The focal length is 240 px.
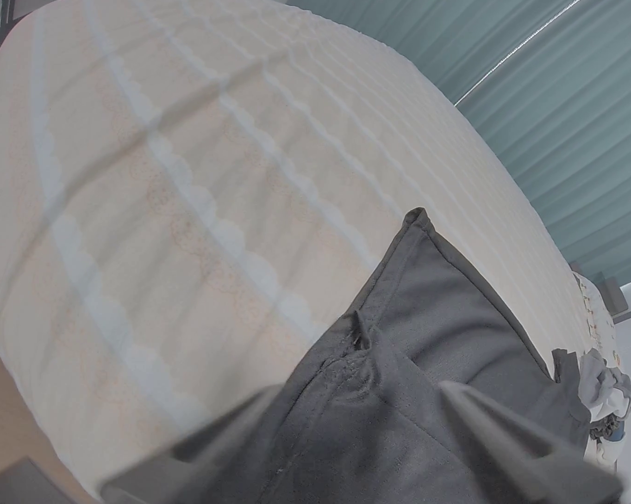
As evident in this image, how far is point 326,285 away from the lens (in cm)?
15.4

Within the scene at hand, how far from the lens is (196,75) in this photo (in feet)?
0.630

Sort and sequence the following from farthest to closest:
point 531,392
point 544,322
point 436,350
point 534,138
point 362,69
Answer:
1. point 534,138
2. point 362,69
3. point 544,322
4. point 531,392
5. point 436,350

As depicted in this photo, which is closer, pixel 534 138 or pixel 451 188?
pixel 451 188

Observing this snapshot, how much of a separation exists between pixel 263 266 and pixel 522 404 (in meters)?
0.314

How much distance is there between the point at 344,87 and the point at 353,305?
0.337m

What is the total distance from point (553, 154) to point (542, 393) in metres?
1.421

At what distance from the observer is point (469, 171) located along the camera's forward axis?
0.452 metres

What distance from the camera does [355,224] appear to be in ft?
0.632

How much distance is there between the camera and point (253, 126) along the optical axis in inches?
7.69

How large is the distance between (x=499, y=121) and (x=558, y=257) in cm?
83.4

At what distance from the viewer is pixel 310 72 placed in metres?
0.303

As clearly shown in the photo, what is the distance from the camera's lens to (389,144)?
30.0 cm

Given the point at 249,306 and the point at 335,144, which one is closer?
the point at 249,306

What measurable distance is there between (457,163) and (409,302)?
0.397m

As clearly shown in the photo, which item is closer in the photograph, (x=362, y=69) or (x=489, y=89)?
(x=362, y=69)

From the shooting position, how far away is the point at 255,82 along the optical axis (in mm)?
228

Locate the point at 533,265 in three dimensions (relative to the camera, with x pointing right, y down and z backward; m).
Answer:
(0.514, 0.025, -0.425)

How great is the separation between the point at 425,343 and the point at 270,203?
0.503 ft

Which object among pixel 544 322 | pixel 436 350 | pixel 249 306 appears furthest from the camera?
pixel 544 322

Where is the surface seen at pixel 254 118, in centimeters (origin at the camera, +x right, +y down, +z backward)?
(-5.7, -11.9, -20.1)

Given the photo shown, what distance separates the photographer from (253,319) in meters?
0.125

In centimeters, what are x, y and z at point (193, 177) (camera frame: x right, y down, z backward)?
(-8.0, -4.8, -14.9)
